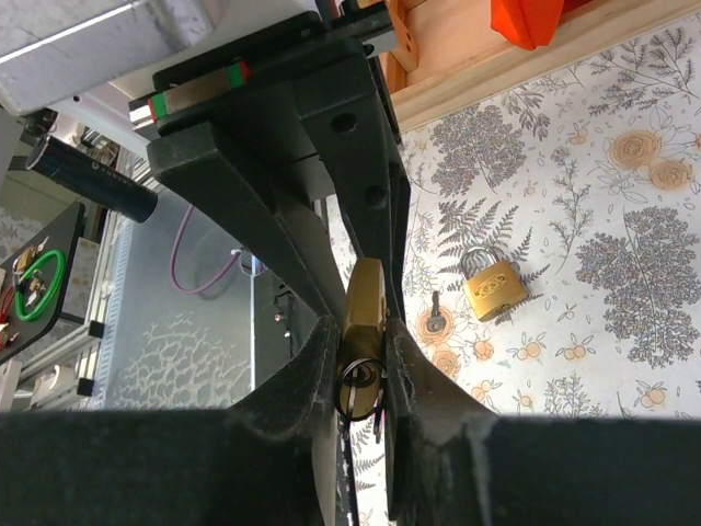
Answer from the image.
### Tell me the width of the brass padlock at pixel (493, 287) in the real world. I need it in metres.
Something like 0.047 metres.

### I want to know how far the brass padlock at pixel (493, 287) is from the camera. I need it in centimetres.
The brass padlock at pixel (493, 287) sits about 42.3 centimetres away.

